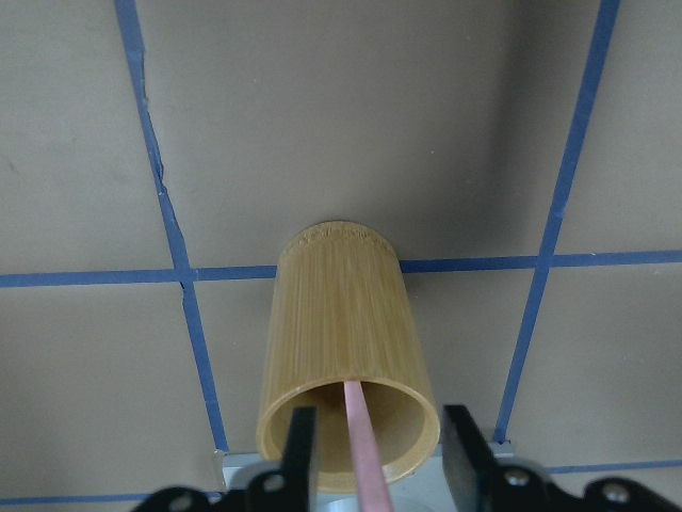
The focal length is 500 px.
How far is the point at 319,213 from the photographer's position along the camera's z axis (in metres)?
0.301

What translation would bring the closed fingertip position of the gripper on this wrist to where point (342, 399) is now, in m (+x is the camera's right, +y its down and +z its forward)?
(-0.012, 0.024, 0.122)

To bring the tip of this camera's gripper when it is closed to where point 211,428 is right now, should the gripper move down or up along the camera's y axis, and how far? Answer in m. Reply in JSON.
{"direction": "down", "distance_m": 0.083}

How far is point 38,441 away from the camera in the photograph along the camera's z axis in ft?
1.327

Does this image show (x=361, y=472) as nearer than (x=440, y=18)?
Yes

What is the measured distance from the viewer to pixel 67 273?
12.47 inches

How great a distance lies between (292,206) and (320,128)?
51 mm

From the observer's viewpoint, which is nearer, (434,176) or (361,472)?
(361,472)

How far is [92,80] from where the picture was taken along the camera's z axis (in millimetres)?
253

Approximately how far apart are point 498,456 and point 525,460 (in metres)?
0.043

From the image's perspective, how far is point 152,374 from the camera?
1.208 ft

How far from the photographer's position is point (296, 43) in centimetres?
24.8

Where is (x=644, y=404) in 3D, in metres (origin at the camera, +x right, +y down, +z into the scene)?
(0.251, 0.124, 0.412)

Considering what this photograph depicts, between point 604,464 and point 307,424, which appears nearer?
point 307,424

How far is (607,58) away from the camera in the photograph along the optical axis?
258mm

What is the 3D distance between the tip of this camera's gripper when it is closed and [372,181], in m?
0.165

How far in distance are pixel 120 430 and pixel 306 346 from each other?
10.42 inches

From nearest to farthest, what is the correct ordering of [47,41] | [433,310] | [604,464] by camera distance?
1. [47,41]
2. [433,310]
3. [604,464]

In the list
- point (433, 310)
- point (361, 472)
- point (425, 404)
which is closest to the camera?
point (361, 472)

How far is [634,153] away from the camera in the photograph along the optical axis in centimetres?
28.8

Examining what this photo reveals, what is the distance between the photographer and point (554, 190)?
11.77 inches

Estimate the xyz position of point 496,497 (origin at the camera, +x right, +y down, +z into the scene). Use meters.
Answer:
(0.032, 0.051, 0.105)

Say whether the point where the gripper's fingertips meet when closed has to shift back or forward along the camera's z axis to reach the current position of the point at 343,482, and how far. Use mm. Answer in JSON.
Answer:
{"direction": "forward", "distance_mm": 80}

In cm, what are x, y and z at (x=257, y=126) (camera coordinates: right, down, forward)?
(-4.7, -7.1, 27.0)

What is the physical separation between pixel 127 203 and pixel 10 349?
15.7cm

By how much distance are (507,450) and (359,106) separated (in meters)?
0.324

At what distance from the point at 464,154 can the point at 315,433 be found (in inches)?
7.72
